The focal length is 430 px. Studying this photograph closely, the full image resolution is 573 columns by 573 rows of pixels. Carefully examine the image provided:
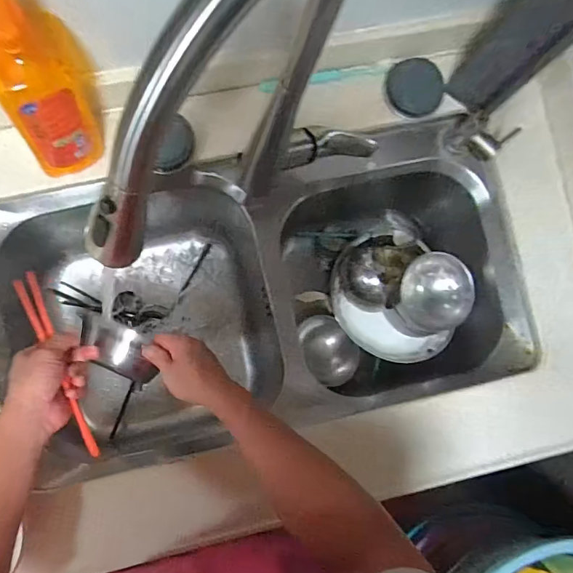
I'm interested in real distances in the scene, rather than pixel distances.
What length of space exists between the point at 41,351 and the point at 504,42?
0.66m

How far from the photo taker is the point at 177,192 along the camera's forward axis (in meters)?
0.83

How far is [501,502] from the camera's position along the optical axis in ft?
3.51

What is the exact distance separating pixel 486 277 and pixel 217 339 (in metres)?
0.46

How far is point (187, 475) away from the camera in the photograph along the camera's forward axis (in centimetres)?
52.6

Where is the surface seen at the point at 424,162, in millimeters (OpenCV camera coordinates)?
(192, -171, 719)

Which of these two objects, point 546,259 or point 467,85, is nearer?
point 467,85

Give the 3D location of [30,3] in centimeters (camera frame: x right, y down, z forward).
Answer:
(-25.1, -26.7, 43.2)

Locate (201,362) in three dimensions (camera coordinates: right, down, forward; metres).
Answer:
(-0.103, 0.092, 0.487)

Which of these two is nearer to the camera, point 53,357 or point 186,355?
point 53,357

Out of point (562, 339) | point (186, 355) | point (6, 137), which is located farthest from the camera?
point (562, 339)

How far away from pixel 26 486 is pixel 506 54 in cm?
74.4

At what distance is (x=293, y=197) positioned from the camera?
0.67m

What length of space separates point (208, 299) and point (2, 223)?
1.175 ft

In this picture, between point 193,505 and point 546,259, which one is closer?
point 193,505

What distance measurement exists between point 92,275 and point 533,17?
70.5 centimetres

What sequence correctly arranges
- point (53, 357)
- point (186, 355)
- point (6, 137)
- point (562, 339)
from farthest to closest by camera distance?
point (562, 339) > point (6, 137) > point (186, 355) > point (53, 357)

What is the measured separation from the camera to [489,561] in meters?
0.61

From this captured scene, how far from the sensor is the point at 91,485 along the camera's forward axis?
49.1 centimetres

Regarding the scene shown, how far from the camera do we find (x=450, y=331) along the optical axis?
2.554 ft

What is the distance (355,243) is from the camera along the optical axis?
31.91 inches

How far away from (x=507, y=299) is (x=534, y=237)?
125 millimetres

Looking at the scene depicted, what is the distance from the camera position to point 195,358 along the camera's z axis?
49.0 cm
